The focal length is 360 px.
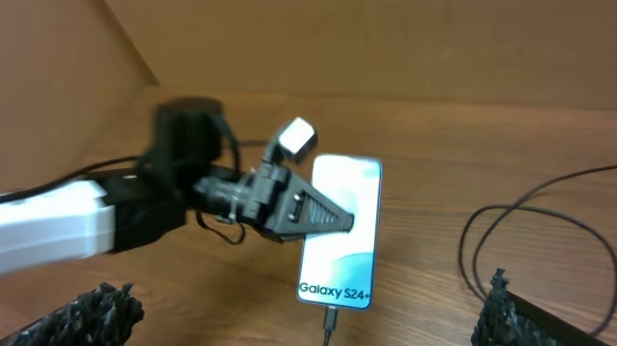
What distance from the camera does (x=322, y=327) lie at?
52.4cm

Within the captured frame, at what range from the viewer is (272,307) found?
1.848 ft

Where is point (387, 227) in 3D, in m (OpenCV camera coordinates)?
(0.130, 0.090, 0.598)

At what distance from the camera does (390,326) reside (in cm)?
50.0

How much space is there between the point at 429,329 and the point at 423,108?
44.2cm

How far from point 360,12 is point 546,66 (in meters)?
0.338

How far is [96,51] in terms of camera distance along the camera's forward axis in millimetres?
980

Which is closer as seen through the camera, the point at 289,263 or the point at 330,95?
the point at 289,263

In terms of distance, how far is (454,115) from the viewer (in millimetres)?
715

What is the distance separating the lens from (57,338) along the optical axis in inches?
2.66

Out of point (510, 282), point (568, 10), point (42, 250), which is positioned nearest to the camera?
point (42, 250)

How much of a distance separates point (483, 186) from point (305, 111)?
420 millimetres

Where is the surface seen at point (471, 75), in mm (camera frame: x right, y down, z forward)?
(310, -186, 682)

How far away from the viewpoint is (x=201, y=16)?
0.827 m

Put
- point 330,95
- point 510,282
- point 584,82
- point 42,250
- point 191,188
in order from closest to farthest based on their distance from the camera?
1. point 42,250
2. point 191,188
3. point 510,282
4. point 584,82
5. point 330,95

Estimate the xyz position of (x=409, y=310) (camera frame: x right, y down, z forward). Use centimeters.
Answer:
(14.2, 19.4, 50.6)

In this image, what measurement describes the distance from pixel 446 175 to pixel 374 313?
0.889 feet

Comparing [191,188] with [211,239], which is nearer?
[191,188]

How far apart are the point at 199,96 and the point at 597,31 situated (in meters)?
0.879

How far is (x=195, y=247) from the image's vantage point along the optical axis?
2.224ft

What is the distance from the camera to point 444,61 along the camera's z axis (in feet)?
2.244

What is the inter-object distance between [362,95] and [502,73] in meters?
0.287
